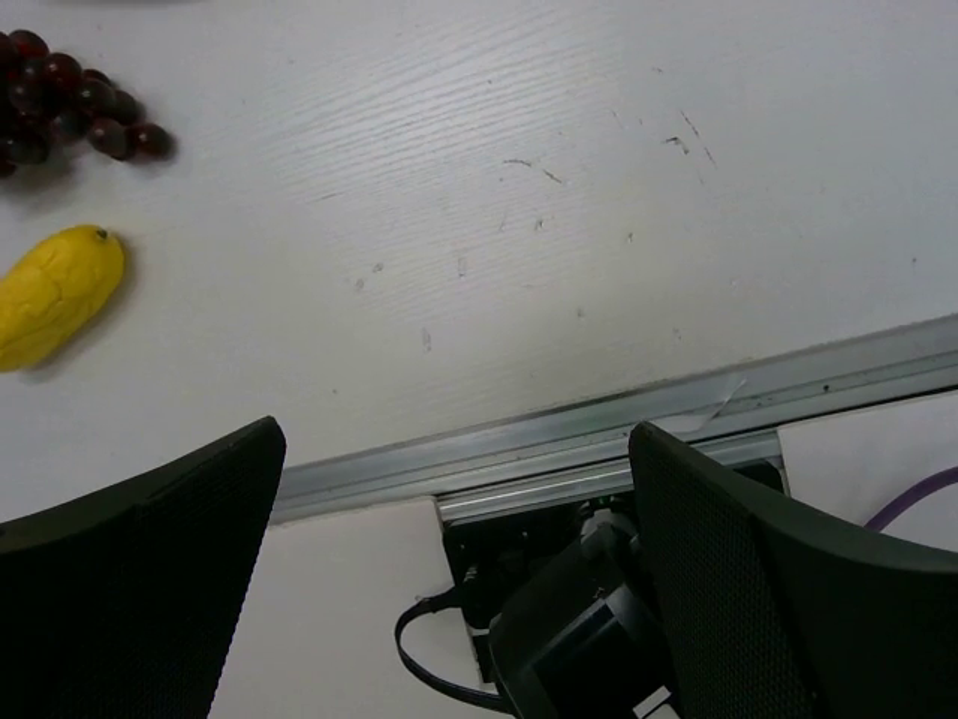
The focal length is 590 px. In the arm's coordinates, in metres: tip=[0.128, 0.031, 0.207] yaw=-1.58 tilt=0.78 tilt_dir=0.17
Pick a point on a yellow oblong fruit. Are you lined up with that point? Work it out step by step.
Yellow oblong fruit: pixel (65, 280)
Where the gripper would land if it went straight down: (526, 357)
Offset right in the picture ≈ -0.269 m
Offset up in the picture ≈ 0.042 m
Picture right, in the arm's axes = (cos(yaw), sin(yaw)) = (cos(-1.58), sin(-1.58)) = (-0.009, -1.000)
Picture up, in the arm's axes = (-sin(yaw), cos(yaw)) = (1.000, -0.009)
Move = offset right · picture right + offset up · picture up = -0.269 · (-0.009, -1.000) + 0.042 · (1.000, -0.009) = (0.044, 0.269) m
Target = tip + move = (0.128, 0.031) + (0.044, 0.269) = (0.172, 0.300) m
Distance to move = √(0.044² + 0.269²) = 0.273 m
Lined up (within 0.02 m)? 0.273 ≥ 0.02, so no
